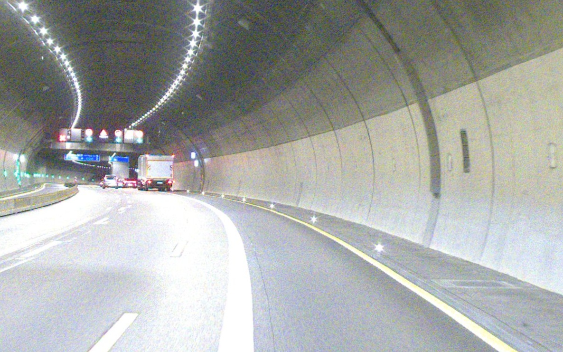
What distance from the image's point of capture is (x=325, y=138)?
219 feet

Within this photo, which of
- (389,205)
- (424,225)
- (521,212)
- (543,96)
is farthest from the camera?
(389,205)

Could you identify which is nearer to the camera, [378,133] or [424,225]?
[424,225]

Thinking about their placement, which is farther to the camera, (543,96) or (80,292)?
(543,96)

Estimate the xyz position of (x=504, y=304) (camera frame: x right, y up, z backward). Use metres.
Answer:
(2.42, -1.38, -17.59)

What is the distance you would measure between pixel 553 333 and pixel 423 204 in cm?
2292

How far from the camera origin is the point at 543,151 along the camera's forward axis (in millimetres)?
23030

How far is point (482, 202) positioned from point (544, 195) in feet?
18.9

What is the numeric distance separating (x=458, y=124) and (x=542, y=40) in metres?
10.4

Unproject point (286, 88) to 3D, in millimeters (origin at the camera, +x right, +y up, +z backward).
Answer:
(218, 3743, -69737)

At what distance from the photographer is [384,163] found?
47.2 metres

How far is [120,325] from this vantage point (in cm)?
1594

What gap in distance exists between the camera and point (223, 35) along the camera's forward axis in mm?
68773

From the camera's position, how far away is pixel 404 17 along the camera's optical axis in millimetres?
31729

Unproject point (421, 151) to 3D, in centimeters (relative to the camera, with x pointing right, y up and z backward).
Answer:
(330, 58, -3825)

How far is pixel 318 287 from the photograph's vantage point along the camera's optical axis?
20636 millimetres

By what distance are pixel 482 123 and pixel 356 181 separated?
27.8m

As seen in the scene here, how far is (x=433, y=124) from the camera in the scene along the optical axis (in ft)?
117

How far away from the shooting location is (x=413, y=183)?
40176mm

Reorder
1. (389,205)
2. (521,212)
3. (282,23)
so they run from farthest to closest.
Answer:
(282,23), (389,205), (521,212)

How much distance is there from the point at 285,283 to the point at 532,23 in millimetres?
4687

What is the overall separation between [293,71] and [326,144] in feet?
18.0

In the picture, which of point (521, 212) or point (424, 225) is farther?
point (424, 225)
